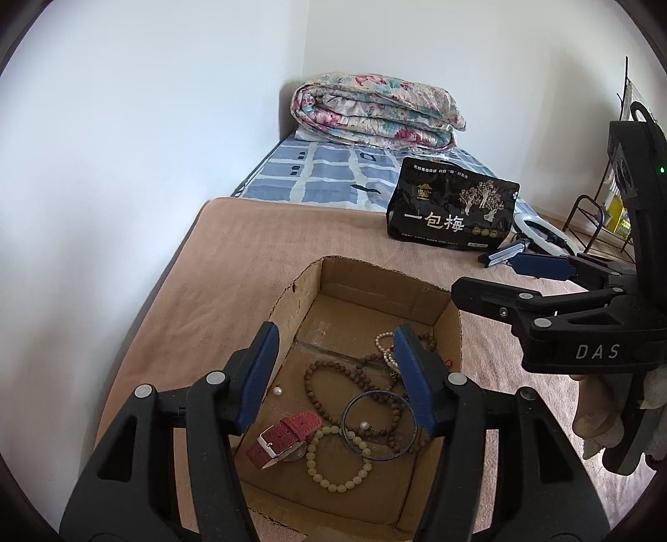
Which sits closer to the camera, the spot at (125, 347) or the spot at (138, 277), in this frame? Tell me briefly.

It's the spot at (125, 347).

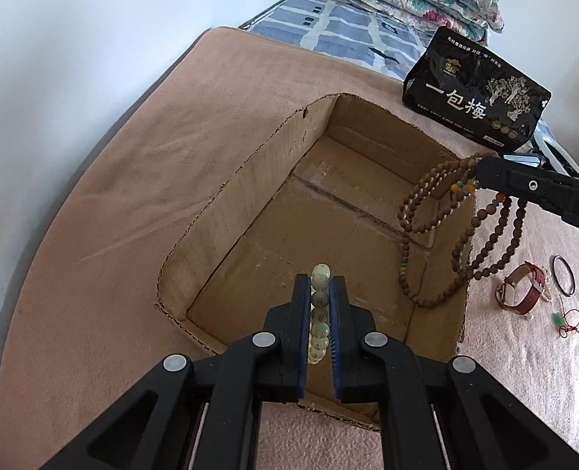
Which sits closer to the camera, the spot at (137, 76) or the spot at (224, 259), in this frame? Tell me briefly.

It's the spot at (224, 259).

